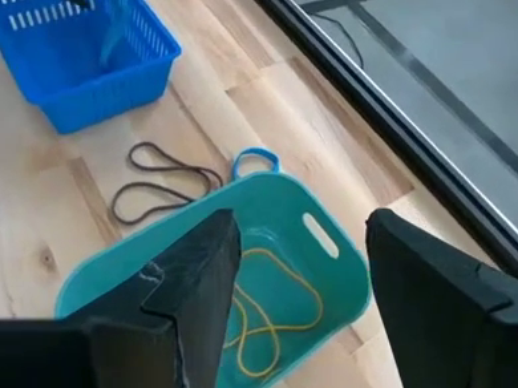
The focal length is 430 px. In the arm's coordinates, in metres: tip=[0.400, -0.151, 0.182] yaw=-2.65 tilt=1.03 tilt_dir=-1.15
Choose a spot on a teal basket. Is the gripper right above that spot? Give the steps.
Teal basket: at (268, 199)
Going straight down, the gripper lands at: (246, 378)
Offset right in the image ≈ 0.008 m
Offset up in the image ≈ 0.099 m
Image right, in the arm's axes = (cos(yaw), sin(yaw)) = (cos(-2.65), sin(-2.65)) = (-0.882, -0.472)
Image up, in the arm's axes = (-sin(yaw), cos(yaw)) = (0.472, -0.882)
Move = offset right · image right + offset up · image up = 0.008 · (-0.882, -0.472) + 0.099 · (0.472, -0.882) = (0.040, -0.091) m
New position = tip + move = (0.400, -0.151) + (0.040, -0.091) = (0.440, -0.242) m
Length of the move = √(0.040² + (-0.091)²) = 0.099 m
Lined up (within 0.02 m)? 0.099 ≥ 0.02, so no
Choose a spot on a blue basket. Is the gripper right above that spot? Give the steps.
Blue basket: at (51, 33)
Going straight down, the gripper lands at: (246, 378)
Offset right in the image ≈ -0.189 m
Offset up in the image ≈ 0.274 m
Image right, in the arm's axes = (cos(yaw), sin(yaw)) = (cos(-2.65), sin(-2.65)) = (-0.882, -0.472)
Image up, in the arm's axes = (-sin(yaw), cos(yaw)) = (0.472, -0.882)
Move = offset right · image right + offset up · image up = -0.189 · (-0.882, -0.472) + 0.274 · (0.472, -0.882) = (0.296, -0.152) m
New position = tip + move = (0.400, -0.151) + (0.296, -0.152) = (0.696, -0.303) m
Length of the move = √(0.296² + (-0.152)²) = 0.333 m
Lined up (within 0.02 m)? 0.333 ≥ 0.02, so no
